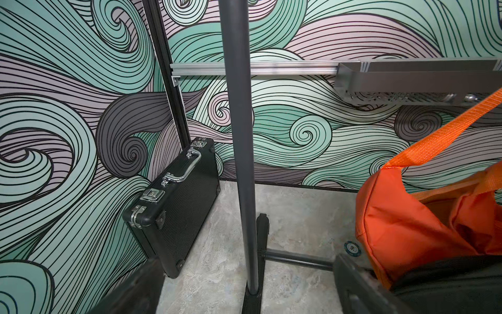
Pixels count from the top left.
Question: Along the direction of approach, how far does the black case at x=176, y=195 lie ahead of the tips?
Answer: The black case at x=176, y=195: 24 cm.

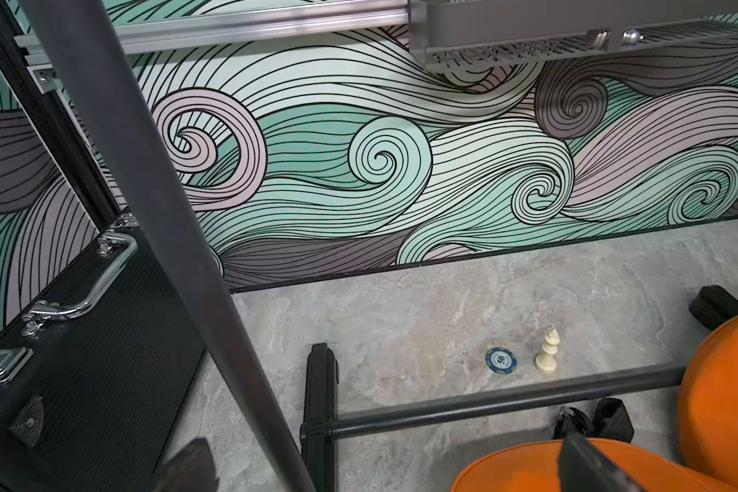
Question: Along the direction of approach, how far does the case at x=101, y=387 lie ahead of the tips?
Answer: The case at x=101, y=387: 18 cm.

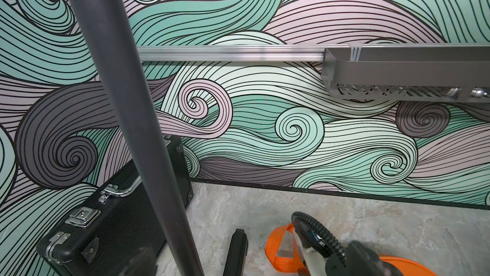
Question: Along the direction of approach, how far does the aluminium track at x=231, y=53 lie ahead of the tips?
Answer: The aluminium track at x=231, y=53: 43 cm.

